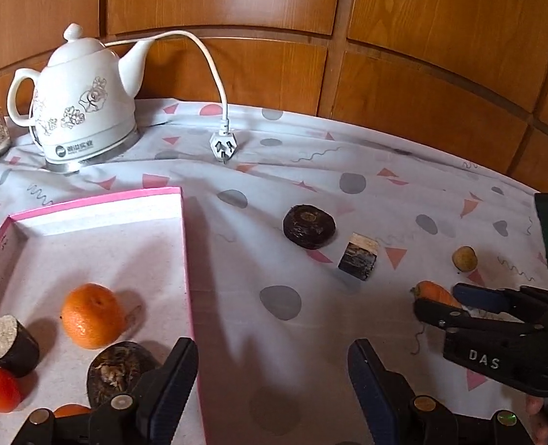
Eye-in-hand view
Q: the camera and pixel 388,294 more than 9.4 centimetres apart? Answer in JSON.
A: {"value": true}
Q: Camera-to-pixel 399,132 range? Report lengths in cm. Answer in JSON.
A: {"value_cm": 45.4}
Q: Along the viewing direction, how far away is pixel 135,282? Report lengths in cm. Answer in JSON.
A: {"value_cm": 20.0}
Q: how about pixel 433,311, is it farther than 9.8 centimetres from the camera
Answer in JSON.
A: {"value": true}
